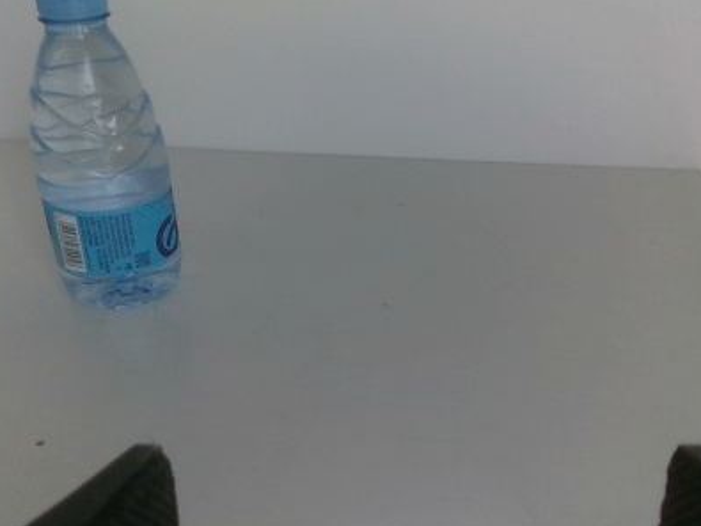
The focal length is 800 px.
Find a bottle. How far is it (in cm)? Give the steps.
Location: (93, 132)
Edge pixels: (34, 155), (161, 129)
Size in the image = √((161 - 34)² + (155 - 129)²) = 130 px
Actual size ≈ 6.3 cm
Depth = focal length × actual size / size in the image = 800 × 6.3 / 130 = 38.8 cm
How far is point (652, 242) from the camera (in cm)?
51.8
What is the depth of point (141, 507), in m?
0.102
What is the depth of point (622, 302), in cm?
44.9
